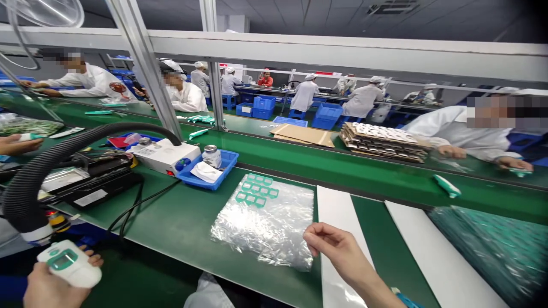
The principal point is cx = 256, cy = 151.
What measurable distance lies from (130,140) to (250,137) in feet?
1.888

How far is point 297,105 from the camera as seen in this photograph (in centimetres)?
306.8

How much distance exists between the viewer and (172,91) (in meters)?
1.212

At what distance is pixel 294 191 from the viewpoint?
0.434 meters

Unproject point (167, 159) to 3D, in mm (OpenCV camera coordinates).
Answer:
(-279, 32, 420)

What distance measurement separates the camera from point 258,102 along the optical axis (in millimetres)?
2875

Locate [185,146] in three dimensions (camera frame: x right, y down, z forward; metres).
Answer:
(-0.255, -0.026, 0.486)

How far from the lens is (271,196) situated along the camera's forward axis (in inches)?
16.13

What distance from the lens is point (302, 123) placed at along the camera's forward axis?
1709mm

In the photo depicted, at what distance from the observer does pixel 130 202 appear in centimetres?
38.2

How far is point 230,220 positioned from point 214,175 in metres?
0.199

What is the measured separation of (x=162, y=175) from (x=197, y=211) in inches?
9.54

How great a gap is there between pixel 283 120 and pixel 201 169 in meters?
1.549

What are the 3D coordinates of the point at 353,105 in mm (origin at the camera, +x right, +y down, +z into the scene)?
(1985, -1261, 2700)

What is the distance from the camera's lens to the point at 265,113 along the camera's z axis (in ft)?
10.272

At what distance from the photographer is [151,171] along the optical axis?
0.501 metres
